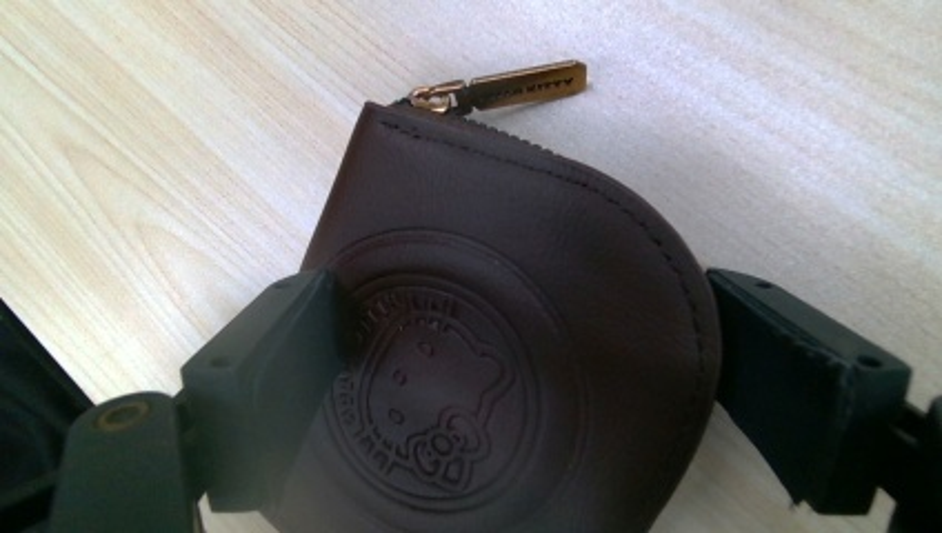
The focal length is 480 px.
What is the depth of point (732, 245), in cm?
9.7
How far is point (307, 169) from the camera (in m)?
0.128
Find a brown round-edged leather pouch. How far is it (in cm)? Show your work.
Pixel: (514, 411)
Endpoints: (347, 319), (718, 372)
Span in the image = √((718 − 347)² + (372 − 319)²) = 375 px
True span ≈ 6.5 cm
Distance = focal length × true span / span in the image = 480 × 6.5 / 375 = 8.3 cm
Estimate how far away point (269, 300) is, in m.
0.080
